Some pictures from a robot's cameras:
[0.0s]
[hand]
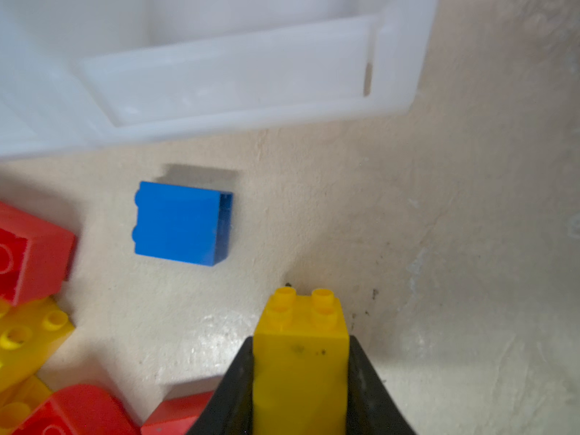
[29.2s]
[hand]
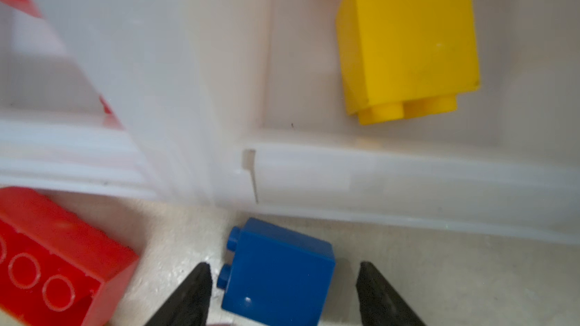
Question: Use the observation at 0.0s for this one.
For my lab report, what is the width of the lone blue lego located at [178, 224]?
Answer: Maybe 0.042 meters.

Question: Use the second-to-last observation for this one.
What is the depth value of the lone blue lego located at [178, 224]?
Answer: Its depth is about 0.111 meters.

